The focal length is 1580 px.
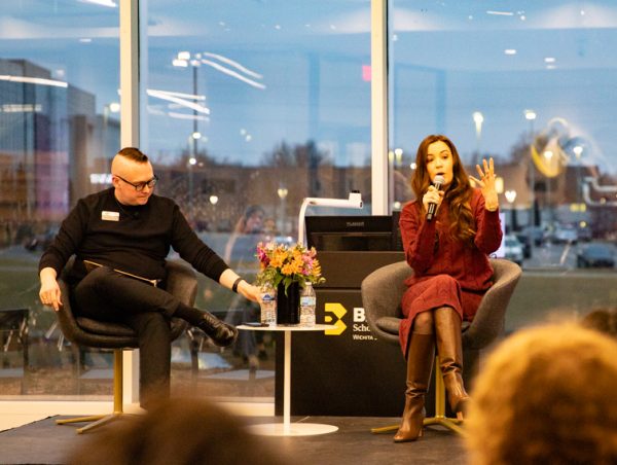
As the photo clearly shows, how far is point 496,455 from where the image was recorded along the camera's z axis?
1250 mm

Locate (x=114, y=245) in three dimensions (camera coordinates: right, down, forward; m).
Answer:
(-0.92, 0.06, 7.52)

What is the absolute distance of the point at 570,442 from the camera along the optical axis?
3.98 ft

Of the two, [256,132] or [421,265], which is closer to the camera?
[421,265]

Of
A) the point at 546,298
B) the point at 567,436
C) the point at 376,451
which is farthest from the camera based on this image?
the point at 546,298

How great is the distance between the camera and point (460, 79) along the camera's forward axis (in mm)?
9104

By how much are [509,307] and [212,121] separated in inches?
82.5

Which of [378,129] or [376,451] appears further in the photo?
[378,129]

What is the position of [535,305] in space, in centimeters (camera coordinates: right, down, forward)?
(127, 41, 881)

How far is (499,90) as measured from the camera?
9012 millimetres

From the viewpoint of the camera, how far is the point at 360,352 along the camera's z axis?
27.4 ft

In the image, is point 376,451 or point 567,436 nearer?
point 567,436

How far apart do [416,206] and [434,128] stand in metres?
1.83

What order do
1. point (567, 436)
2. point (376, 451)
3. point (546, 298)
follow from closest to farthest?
1. point (567, 436)
2. point (376, 451)
3. point (546, 298)

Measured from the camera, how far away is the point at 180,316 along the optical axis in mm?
7147

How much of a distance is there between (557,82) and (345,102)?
124 centimetres

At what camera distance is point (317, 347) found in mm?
8427

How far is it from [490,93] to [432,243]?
2226mm

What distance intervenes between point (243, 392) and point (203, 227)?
1009 mm

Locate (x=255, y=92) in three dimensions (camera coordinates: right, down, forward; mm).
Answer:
(-315, -834, 9369)

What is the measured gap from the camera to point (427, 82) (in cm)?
914

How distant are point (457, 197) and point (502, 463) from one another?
19.9 feet

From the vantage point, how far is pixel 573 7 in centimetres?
887
